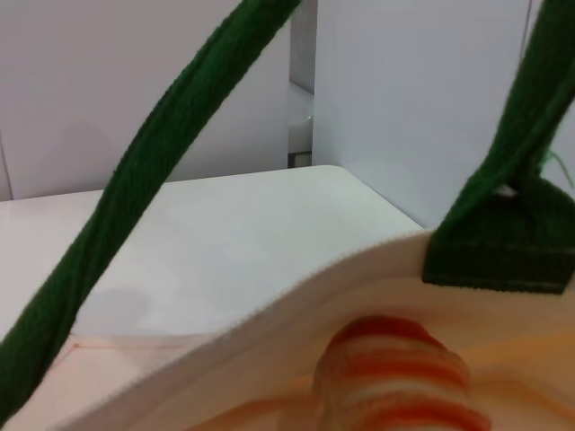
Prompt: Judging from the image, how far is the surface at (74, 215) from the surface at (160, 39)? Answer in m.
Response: The distance is about 0.247 m.

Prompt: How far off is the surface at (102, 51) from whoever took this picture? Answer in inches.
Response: Roughly 26.5 in from the viewpoint.

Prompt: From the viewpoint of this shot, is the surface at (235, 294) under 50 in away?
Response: yep

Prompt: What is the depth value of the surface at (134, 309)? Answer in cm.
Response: Around 46.9 cm.

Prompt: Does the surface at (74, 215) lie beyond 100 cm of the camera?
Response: nope

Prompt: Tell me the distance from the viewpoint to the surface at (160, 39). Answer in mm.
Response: 696 mm from the camera.

